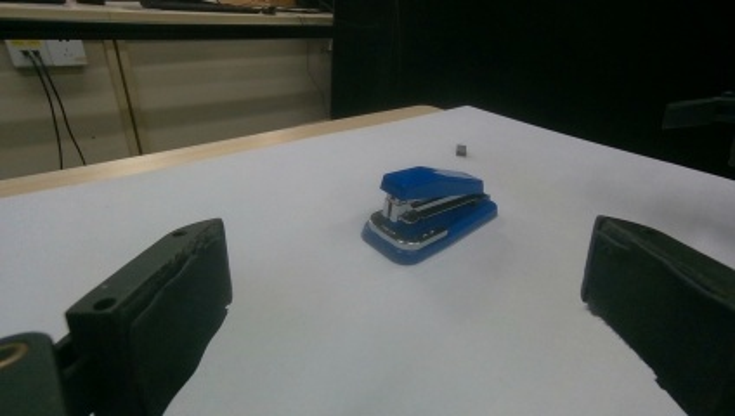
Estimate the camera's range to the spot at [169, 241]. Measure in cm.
The camera is 7.3cm from the spot at [169, 241].
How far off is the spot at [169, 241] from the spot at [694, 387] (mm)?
Around 97mm, point to point.
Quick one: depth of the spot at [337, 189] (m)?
Its depth is about 0.383m.
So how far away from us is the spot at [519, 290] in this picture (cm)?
Looks like 26.9cm.
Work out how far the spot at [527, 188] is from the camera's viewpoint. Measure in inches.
The camera is 16.6in from the spot at [527, 188].
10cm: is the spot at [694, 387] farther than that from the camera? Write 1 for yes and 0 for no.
0
